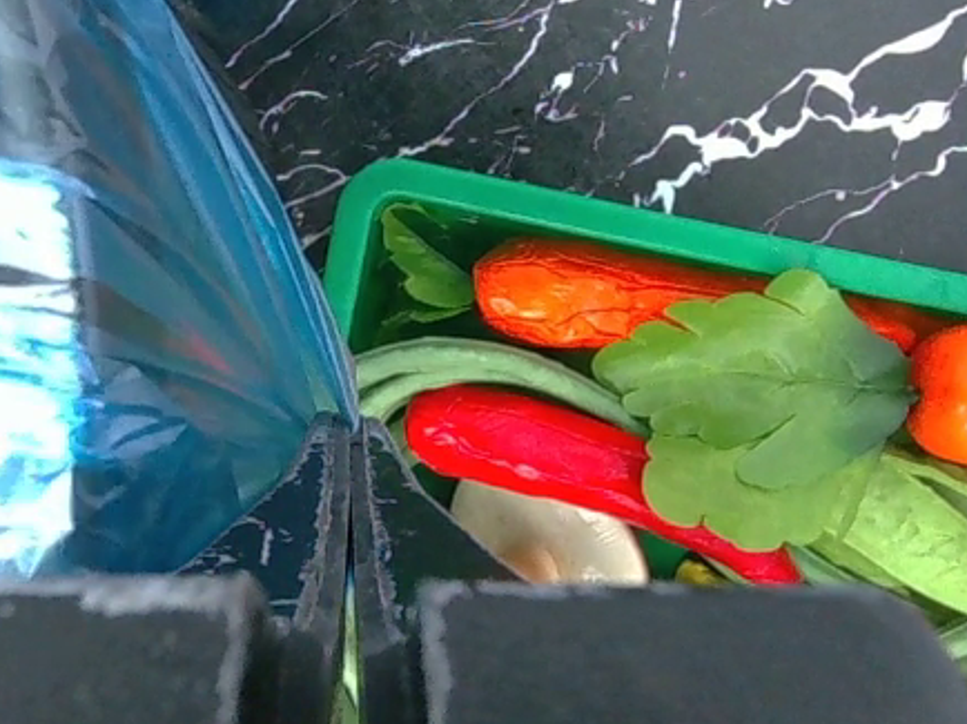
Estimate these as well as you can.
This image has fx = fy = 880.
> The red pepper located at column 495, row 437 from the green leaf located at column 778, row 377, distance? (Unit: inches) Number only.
3.6
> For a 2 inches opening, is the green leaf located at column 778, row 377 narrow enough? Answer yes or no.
no
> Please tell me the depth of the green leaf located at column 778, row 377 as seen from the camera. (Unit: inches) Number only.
10.8
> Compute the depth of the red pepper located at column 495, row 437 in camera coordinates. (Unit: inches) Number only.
11.1
